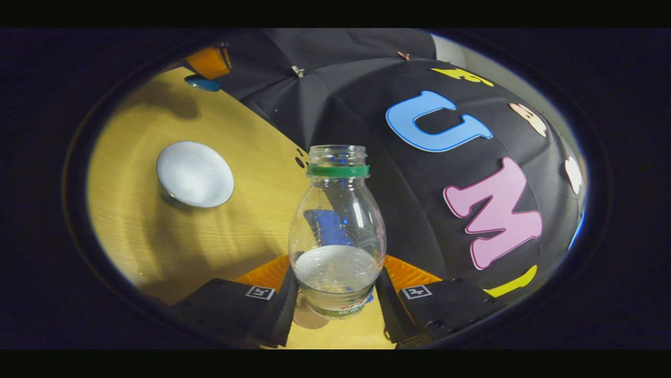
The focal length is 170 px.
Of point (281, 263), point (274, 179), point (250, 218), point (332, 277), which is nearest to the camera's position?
point (332, 277)

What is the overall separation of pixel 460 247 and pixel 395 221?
0.763 feet

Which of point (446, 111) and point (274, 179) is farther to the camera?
point (446, 111)

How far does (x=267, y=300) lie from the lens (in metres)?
0.064

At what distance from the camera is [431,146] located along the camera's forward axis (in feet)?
1.489

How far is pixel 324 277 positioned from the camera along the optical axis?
9.3 centimetres

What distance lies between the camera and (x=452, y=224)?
1.306 feet

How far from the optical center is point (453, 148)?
0.423 meters

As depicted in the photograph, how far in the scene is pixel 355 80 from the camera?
1.436ft

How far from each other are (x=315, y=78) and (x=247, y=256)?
0.598m

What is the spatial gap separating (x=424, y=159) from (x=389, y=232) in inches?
11.34

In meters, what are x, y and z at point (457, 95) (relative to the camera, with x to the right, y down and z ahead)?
(0.429, -0.394, 0.375)

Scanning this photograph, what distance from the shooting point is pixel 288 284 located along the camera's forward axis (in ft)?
0.290

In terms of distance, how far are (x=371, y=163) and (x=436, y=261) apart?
415mm

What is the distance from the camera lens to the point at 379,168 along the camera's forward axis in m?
0.527

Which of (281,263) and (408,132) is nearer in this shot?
(281,263)

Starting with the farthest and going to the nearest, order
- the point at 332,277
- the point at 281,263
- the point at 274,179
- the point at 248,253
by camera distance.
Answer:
the point at 274,179 → the point at 248,253 → the point at 281,263 → the point at 332,277

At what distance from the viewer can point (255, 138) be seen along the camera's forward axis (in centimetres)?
28.8

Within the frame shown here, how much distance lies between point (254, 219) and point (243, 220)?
0.064 feet

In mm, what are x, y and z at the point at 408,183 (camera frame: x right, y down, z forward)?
(225, -34, 489)

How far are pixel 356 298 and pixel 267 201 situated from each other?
19.3 centimetres

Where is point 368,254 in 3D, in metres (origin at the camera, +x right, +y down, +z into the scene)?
(0.019, 0.042, 0.094)
